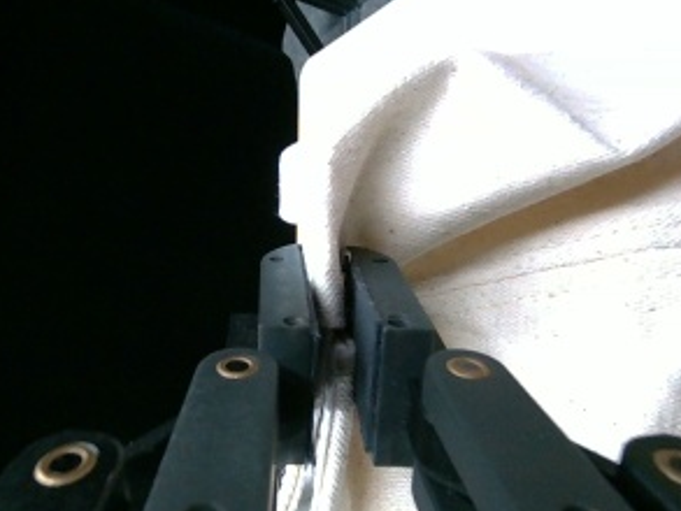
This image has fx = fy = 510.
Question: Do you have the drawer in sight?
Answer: no

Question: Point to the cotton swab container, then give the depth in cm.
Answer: I can't see the cotton swab container here.

